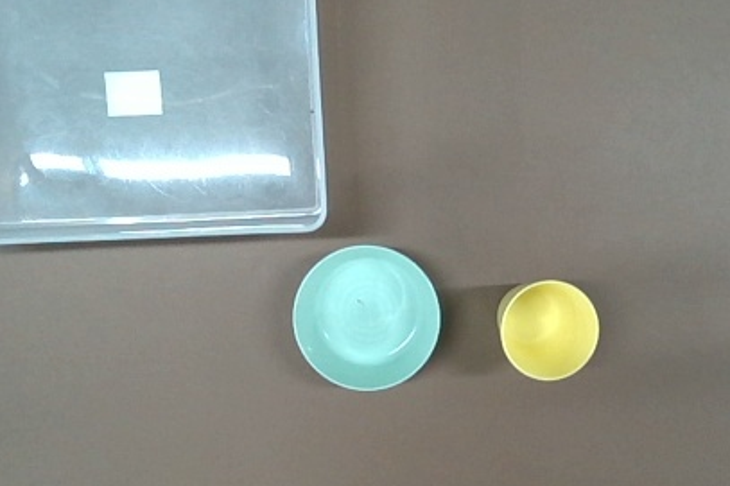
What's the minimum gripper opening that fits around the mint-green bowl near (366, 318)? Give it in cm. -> around 12.2cm
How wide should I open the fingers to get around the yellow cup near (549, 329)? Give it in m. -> around 0.083m
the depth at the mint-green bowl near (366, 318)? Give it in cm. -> around 60.8cm
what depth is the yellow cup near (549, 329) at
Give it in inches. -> around 22.5in
